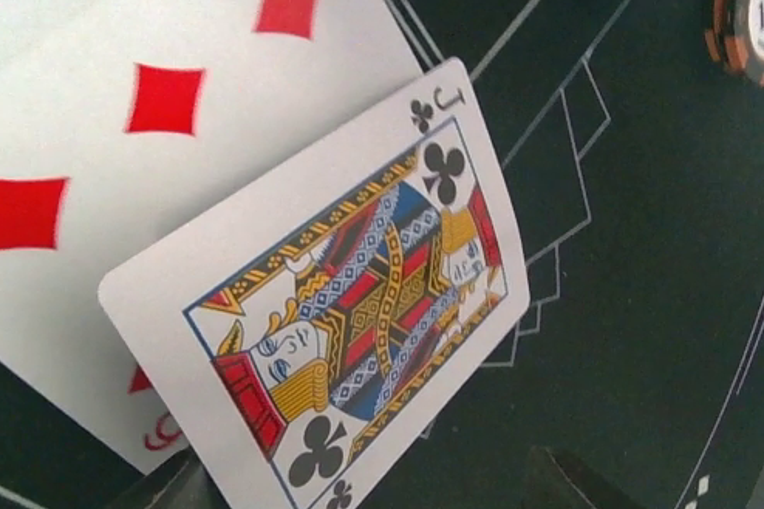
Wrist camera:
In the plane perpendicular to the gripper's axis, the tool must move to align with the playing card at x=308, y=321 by 1.1 cm to the left and 2.0 cm up.
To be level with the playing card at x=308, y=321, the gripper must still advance 1.5 cm.
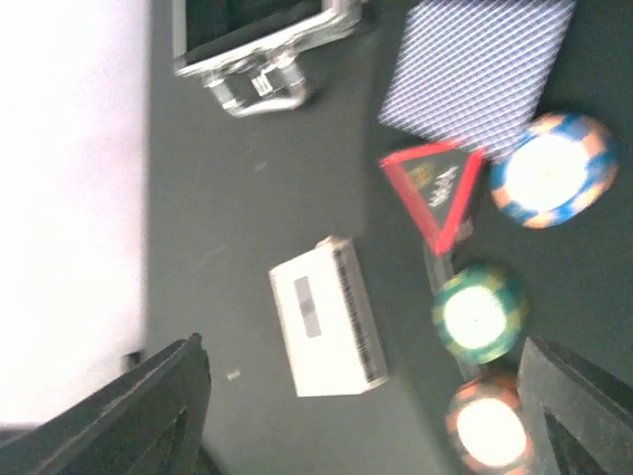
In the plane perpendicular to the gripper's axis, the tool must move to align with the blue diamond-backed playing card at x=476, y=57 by 5.0 cm to the right and 4.8 cm up.
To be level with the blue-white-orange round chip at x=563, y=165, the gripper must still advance 8.5 cm.
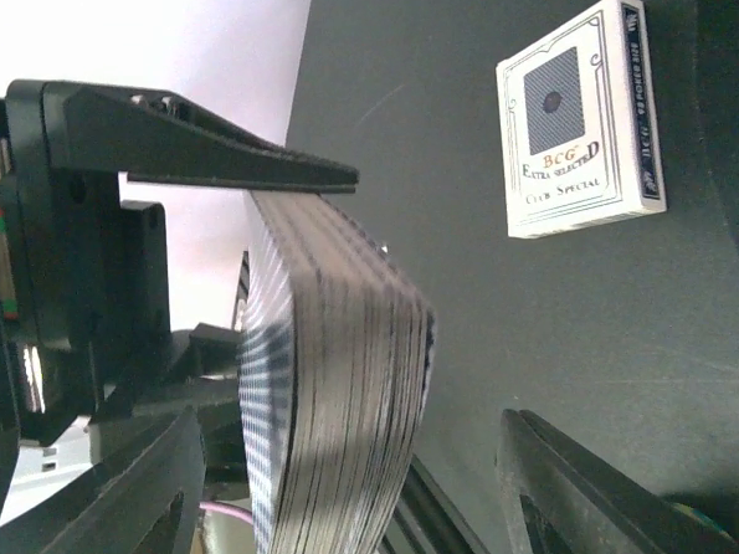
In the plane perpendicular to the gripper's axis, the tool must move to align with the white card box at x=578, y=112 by 9.6 cm to the right and 4.1 cm up.
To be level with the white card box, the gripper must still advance 14.1 cm.
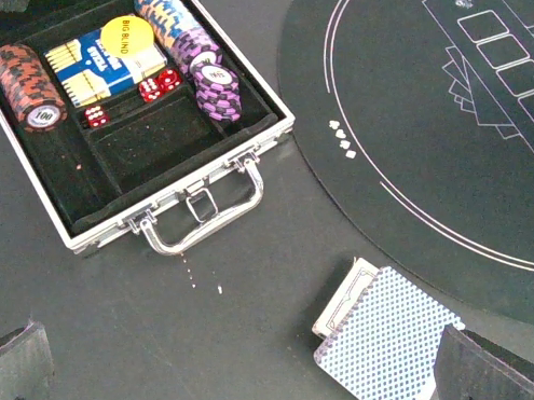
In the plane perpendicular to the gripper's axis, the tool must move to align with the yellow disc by 10.9 cm to the left and 4.5 cm up.
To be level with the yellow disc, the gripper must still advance 34.1 cm.
